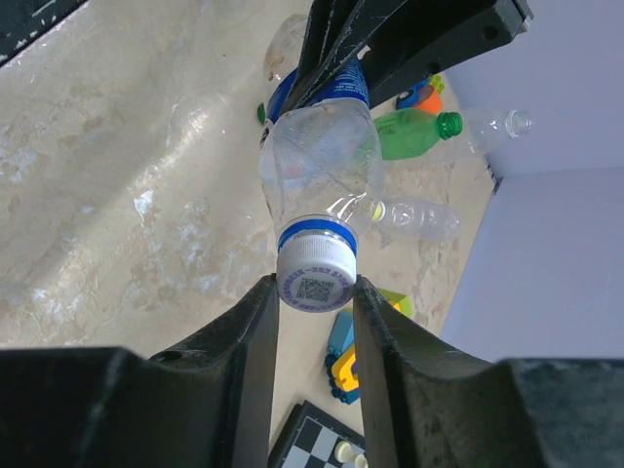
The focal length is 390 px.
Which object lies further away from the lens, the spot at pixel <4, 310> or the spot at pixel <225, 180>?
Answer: The spot at pixel <225, 180>.
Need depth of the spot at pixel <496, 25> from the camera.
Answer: 17.6 centimetres.
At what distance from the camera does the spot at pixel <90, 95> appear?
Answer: 32.2 centimetres.
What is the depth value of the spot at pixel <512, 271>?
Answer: 76.0 centimetres.
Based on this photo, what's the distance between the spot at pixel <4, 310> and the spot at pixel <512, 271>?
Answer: 78.2 centimetres.
